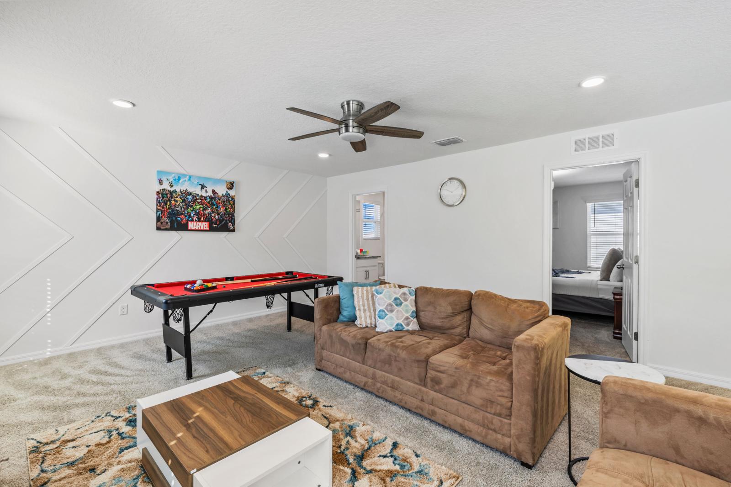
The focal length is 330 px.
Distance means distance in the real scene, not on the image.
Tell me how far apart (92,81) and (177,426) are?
256cm

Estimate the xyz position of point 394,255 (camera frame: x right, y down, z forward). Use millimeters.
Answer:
(457, 191, 5223)

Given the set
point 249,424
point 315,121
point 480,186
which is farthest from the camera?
point 480,186

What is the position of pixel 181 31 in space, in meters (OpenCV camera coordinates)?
(-1.05, -1.21, 1.90)

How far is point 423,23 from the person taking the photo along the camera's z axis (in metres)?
1.83

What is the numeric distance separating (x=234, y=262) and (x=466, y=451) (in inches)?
159

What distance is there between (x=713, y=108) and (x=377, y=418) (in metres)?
3.82

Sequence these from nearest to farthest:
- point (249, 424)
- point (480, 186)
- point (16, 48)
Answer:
point (249, 424)
point (16, 48)
point (480, 186)

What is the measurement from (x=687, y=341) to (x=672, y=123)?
1.99 metres

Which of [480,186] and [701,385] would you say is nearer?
[701,385]

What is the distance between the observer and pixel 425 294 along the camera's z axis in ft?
9.76

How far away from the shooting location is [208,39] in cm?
197

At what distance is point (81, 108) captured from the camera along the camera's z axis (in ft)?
9.88

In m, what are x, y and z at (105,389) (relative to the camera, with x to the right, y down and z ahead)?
(-2.11, 1.18, 2.69)

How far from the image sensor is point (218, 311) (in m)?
4.75

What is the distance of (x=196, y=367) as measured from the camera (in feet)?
10.4

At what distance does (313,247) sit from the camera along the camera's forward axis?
6074 millimetres

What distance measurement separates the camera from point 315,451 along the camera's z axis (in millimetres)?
1499

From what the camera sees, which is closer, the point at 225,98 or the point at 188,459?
the point at 188,459

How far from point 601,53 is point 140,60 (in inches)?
117

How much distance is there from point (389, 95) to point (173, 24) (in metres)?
1.52

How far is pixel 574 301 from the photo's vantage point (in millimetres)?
5066
